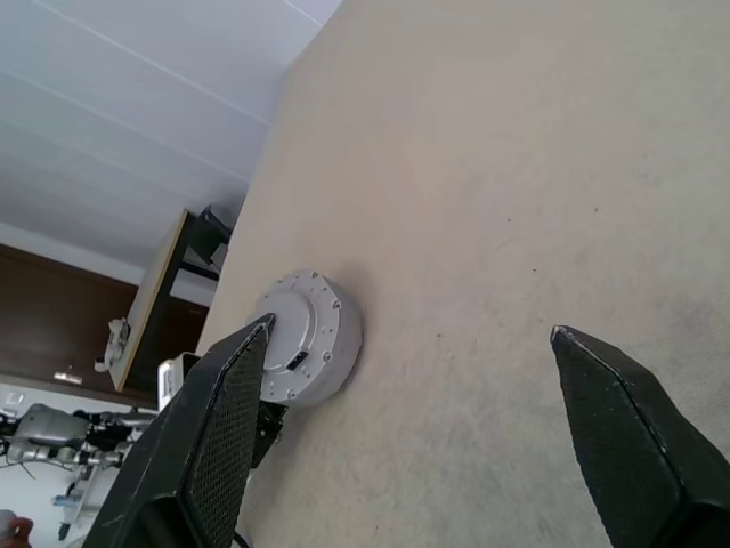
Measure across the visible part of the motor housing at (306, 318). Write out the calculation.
Real size ≈ 9.7 cm
Edge pixels: (299, 269), (318, 403)
Apparent size = √((318 − 299)² + (403 − 269)²) = 135 px
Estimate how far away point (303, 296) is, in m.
0.310
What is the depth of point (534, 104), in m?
0.249
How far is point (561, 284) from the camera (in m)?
0.192
